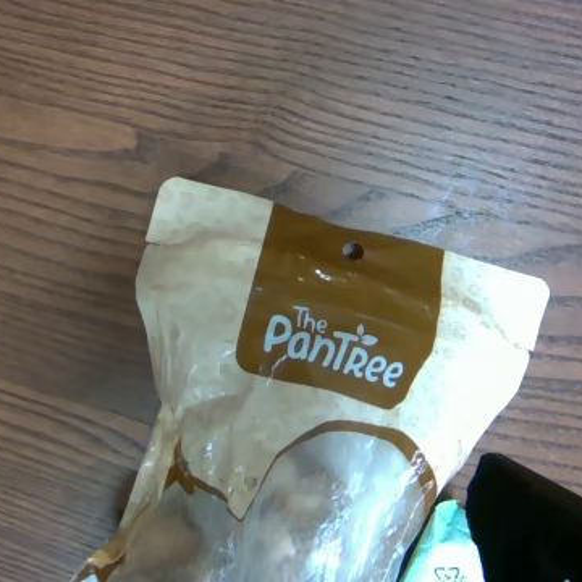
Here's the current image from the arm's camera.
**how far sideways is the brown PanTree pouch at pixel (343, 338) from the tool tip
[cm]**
4.5 right

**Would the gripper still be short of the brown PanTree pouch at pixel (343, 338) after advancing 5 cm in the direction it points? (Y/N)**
Y.

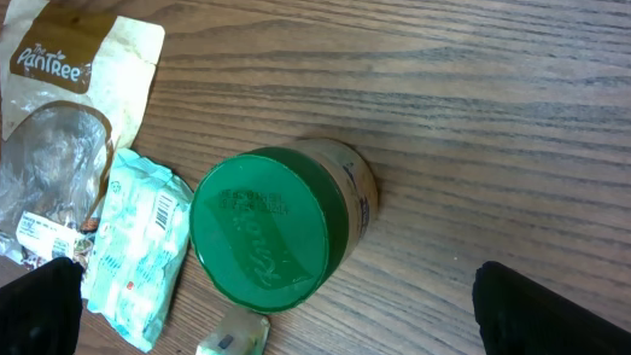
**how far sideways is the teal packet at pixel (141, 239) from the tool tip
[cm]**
10.4 left

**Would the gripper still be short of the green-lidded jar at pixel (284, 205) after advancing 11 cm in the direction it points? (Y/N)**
N.

